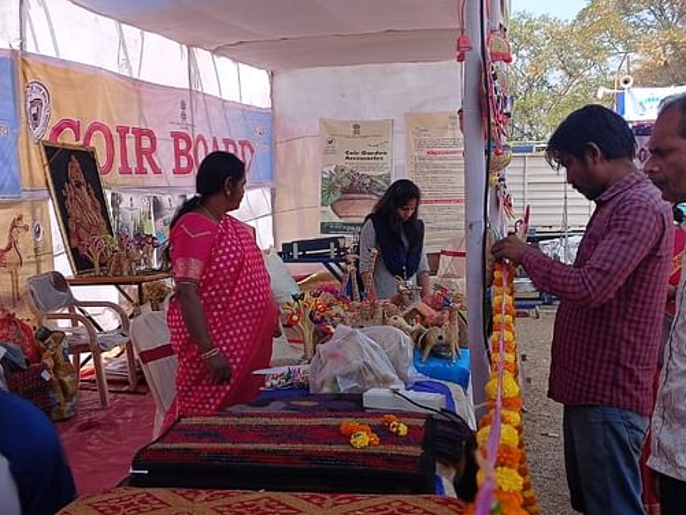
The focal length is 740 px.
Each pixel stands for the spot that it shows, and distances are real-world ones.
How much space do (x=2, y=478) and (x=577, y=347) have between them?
5.92ft

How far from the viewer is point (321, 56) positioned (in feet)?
34.1

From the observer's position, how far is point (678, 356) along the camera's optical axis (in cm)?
185

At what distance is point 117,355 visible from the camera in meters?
7.13

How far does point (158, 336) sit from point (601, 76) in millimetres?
27374

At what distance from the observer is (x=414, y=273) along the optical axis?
16.6 feet

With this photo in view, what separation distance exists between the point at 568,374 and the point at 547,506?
5.55 feet

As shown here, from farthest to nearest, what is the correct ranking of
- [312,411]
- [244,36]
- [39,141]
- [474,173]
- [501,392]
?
[244,36]
[39,141]
[474,173]
[312,411]
[501,392]

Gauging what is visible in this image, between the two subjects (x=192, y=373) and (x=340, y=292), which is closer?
(x=192, y=373)

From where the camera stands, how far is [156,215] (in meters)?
8.26

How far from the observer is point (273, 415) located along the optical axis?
213 centimetres

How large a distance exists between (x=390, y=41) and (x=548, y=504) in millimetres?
6884

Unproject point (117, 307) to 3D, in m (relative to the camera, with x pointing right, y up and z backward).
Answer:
(-1.88, -0.42, -6.08)

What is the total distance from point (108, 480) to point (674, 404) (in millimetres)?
3199

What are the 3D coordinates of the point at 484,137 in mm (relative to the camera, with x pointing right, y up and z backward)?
(520, 441, -2844)

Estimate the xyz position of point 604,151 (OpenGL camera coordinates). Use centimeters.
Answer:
(83, 33, -245)

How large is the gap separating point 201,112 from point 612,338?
7.78 metres

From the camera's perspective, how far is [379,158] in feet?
36.3

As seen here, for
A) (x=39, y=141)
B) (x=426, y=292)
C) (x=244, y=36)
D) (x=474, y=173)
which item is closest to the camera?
(x=474, y=173)

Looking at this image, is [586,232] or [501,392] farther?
[586,232]

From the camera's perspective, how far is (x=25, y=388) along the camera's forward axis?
4721 millimetres

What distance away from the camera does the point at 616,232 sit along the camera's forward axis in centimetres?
232

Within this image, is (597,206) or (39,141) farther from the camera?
(39,141)
